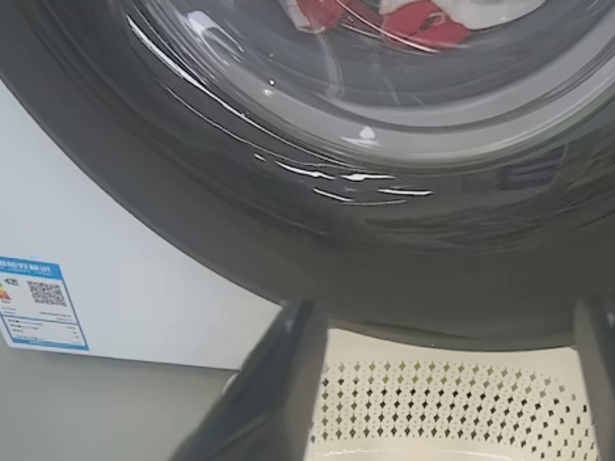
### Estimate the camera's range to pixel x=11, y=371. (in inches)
It's about 25in away.

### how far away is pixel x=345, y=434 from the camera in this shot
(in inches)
Its depth is about 22in.

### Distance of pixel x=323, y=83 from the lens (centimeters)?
Depth: 41cm.

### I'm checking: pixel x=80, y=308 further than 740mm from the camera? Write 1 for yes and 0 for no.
0

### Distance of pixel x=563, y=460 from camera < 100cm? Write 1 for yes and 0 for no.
1

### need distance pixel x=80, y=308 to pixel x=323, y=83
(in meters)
Roughly 0.30m.

